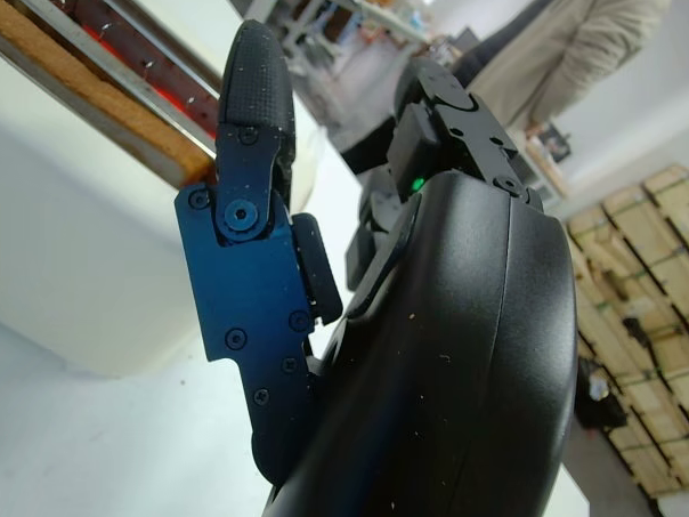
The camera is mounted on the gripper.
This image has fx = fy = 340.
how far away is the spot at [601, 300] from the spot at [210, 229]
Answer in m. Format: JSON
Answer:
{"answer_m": 3.89}
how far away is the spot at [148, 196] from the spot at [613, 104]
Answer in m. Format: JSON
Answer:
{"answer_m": 4.15}
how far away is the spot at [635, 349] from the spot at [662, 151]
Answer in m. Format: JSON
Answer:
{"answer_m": 1.71}
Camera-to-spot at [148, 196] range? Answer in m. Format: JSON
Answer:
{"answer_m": 0.13}
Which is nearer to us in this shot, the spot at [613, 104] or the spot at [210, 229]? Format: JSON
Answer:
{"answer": "spot at [210, 229]"}
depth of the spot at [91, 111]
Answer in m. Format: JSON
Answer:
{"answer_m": 0.13}
